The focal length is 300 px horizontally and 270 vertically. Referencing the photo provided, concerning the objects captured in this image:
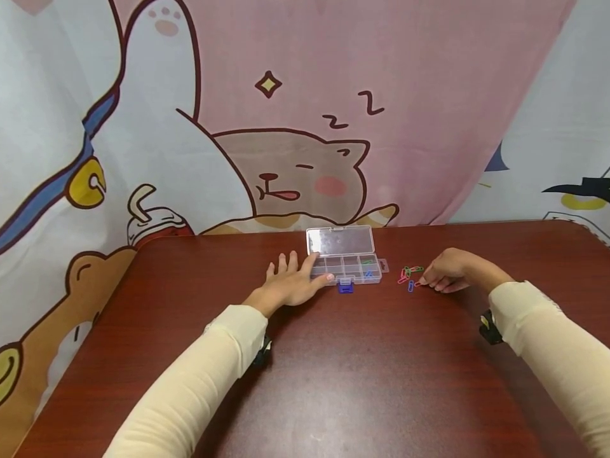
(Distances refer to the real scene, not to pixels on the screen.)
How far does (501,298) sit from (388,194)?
0.32 m

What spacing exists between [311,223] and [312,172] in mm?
149

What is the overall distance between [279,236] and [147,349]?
352 millimetres

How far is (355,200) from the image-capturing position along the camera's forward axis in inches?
24.89

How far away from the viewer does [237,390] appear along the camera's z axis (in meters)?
0.44

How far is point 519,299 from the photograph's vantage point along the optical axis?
373mm

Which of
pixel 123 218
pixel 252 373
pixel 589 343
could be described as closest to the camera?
pixel 589 343

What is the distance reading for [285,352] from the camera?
472 mm

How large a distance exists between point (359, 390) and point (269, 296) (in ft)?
0.64

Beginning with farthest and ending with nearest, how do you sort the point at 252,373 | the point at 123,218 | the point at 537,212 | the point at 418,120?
the point at 537,212, the point at 123,218, the point at 418,120, the point at 252,373

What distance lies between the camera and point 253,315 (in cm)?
40.4

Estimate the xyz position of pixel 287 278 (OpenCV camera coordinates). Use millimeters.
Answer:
(-30, 95, 518)

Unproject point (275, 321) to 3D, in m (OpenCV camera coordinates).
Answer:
(-0.053, 0.180, 0.527)

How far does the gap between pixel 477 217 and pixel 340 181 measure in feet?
1.15

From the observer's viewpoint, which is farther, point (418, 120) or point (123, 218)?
point (123, 218)

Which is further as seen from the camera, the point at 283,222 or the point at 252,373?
the point at 283,222

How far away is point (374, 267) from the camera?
58.1 cm

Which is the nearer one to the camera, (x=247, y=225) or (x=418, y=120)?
(x=418, y=120)

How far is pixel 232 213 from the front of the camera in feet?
2.18

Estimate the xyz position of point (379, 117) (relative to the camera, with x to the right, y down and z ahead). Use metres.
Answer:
(0.126, -0.207, 0.504)

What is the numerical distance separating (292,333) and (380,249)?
26.2 centimetres

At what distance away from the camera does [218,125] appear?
50.2cm

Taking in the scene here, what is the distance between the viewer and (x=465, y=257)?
0.47 meters
